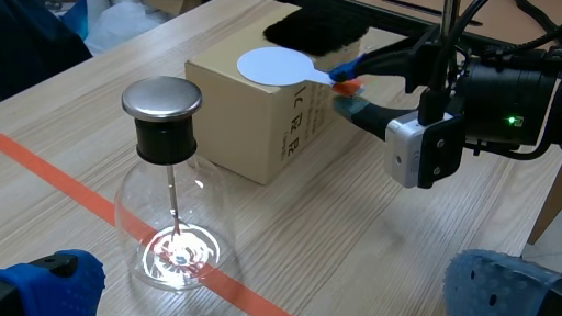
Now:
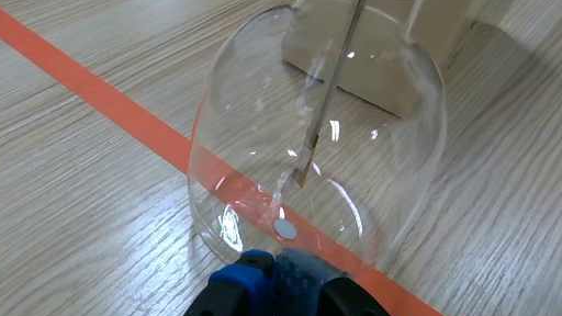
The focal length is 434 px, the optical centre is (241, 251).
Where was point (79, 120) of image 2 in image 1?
[69, 210]
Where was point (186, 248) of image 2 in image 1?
[126, 275]
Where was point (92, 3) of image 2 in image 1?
[77, 134]
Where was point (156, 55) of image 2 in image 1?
[115, 164]
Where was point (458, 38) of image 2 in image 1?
[281, 138]
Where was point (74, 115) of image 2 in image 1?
[66, 208]
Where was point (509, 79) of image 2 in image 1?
[343, 148]
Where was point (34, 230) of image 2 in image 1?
hidden
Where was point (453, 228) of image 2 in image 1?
[281, 249]
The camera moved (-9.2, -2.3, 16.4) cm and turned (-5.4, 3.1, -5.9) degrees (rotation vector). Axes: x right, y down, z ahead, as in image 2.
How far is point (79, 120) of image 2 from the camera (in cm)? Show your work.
Match in image 1: (69, 210)
Lens distortion: small
Corrected for the turn = (69, 210) rotated by (5.4, -3.1, 5.9) degrees = (46, 147)
Disparity in x = 46 - 79 = -33 px
Pixels from centre = 46 - 241 = -195 px
Depth = (focal length × move right - pixels from centre × move ahead) / disparity = (434 × (-9.2) - (-195) × 16.4) / (-33) = (-3992.8 - (-3198)) / (-33) = -794.8 / (-33) = 24.1 cm
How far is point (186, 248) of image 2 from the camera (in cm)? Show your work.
Match in image 1: (126, 275)
Lens distortion: small
Corrected for the turn = (126, 275) rotated by (5.4, -3.1, 5.9) degrees = (101, 221)
Disparity in x = 101 - 186 = -85 px
Pixels from centre = 101 - 241 = -140 px
Depth = (focal length × move right - pixels from centre × move ahead) / disparity = (434 × (-9.2) - (-140) × 16.4) / (-85) = (-3992.8 - (-2296)) / (-85) = -1696.8 / (-85) = 20.0 cm
